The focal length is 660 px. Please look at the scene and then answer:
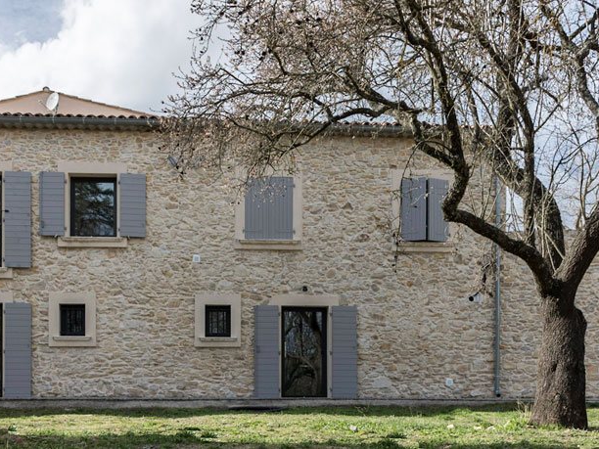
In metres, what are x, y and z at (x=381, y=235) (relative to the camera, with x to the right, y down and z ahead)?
(1.49, 0.20, 12.04)

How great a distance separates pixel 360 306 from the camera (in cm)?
1201

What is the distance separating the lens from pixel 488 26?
6.76m

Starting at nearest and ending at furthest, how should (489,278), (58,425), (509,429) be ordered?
(509,429) → (58,425) → (489,278)

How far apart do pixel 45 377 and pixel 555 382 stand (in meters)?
8.81

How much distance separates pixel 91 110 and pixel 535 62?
360 inches

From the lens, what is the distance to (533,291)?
1188 cm

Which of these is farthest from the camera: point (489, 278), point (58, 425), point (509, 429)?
point (489, 278)

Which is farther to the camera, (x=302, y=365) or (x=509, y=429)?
(x=302, y=365)

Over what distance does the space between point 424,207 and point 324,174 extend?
6.30 ft

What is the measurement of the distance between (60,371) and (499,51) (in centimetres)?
937

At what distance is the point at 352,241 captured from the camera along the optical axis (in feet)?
39.6

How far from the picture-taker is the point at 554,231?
8037mm

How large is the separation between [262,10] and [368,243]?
19.7 feet

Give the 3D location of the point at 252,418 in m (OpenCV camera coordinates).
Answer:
(-0.64, 2.65, 9.19)

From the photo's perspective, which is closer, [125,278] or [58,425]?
[58,425]

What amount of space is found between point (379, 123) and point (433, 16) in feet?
16.6

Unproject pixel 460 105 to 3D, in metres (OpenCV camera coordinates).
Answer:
(1.79, -1.33, 7.26)

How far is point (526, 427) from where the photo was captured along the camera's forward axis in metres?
7.39

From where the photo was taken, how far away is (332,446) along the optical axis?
627 centimetres

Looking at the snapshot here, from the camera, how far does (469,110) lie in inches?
296

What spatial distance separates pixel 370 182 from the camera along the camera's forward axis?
39.6ft

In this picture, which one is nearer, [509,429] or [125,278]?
[509,429]
